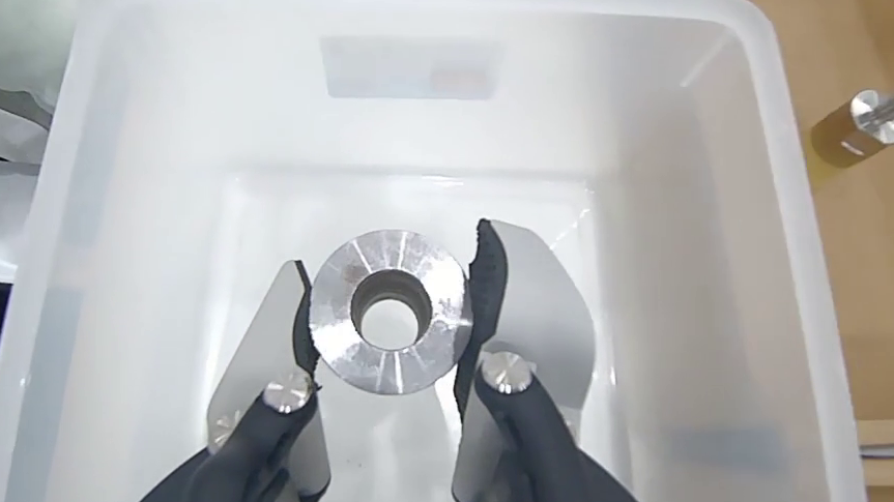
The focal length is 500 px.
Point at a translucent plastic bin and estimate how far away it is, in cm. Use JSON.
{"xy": [234, 127], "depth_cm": 19.9}
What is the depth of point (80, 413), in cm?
13.6
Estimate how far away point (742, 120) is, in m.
0.137
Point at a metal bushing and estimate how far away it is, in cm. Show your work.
Position in the image: (391, 264)
Endpoints: (390, 230), (390, 393)
Span in pixels = 393 - 230 = 163 px
Real span ≈ 3.7 cm
Distance = focal length · real span / span in pixels = 500 · 3.7 / 163 = 11.3 cm
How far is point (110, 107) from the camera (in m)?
0.141
